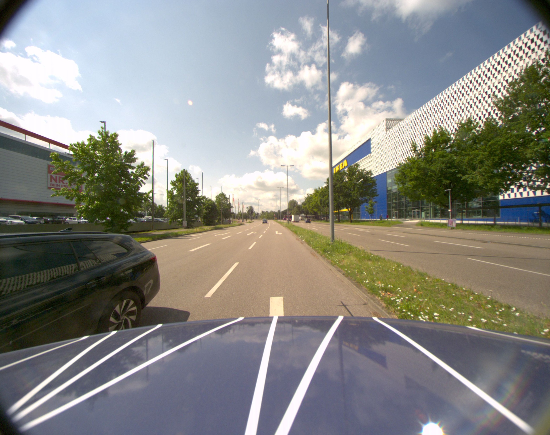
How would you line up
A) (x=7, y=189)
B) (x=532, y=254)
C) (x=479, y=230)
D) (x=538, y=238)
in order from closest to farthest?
(x=532, y=254) < (x=538, y=238) < (x=479, y=230) < (x=7, y=189)

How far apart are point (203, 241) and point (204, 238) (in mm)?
2339

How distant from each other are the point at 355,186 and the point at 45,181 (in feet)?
314

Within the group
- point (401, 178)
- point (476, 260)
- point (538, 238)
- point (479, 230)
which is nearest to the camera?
point (476, 260)

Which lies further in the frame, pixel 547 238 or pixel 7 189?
pixel 7 189

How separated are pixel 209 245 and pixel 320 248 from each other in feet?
24.4

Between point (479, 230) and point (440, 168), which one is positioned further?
point (440, 168)

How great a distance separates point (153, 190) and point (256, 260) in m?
22.1

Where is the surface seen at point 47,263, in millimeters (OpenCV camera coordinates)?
(-2257, 426, 1905)

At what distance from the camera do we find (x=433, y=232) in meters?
20.4

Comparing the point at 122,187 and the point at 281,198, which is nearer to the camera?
the point at 122,187

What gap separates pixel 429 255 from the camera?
832 centimetres

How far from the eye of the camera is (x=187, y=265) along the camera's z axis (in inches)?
286

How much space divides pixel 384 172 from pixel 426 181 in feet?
130

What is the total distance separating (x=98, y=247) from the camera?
261 centimetres

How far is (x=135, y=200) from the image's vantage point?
61.7ft

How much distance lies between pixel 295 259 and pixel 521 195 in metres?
42.7

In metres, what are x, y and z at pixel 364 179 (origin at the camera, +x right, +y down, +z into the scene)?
(21.36, -9.59, 46.48)

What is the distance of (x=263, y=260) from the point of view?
7.67m

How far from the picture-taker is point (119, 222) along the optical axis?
60.8ft

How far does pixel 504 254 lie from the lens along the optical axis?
346 inches

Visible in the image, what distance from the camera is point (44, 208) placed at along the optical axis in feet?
204

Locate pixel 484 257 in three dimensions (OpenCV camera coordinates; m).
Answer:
(8.60, 1.57, 7.98)
